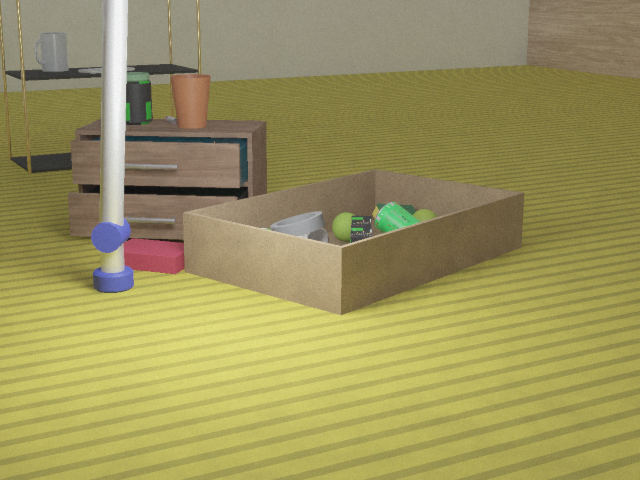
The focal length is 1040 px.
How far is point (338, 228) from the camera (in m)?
2.23
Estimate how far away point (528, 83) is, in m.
5.44
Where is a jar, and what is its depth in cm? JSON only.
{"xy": [138, 98], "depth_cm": 237.6}
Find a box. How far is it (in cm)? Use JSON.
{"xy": [154, 256], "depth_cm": 202.8}
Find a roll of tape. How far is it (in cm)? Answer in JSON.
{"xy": [300, 224], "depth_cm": 193.6}
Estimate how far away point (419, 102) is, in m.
4.65
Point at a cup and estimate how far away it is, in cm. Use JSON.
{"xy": [191, 99], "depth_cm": 231.8}
